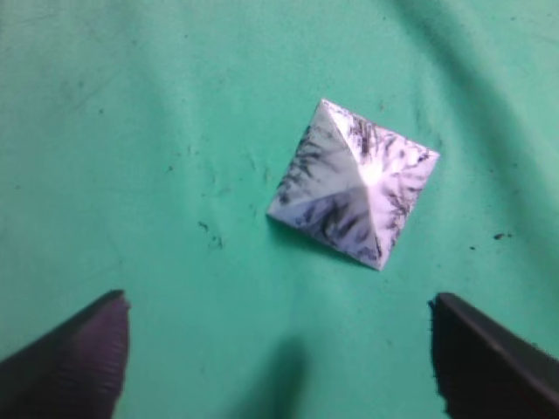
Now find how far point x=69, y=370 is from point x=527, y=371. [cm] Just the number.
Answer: 8.3
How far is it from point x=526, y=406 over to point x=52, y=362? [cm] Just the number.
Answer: 8.2
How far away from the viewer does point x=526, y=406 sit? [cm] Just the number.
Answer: 7.1
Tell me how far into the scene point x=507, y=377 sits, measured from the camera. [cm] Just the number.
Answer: 7.7
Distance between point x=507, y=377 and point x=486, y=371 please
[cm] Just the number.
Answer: 0.5
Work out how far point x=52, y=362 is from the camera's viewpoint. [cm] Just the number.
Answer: 7.9
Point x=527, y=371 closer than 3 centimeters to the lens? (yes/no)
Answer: No.
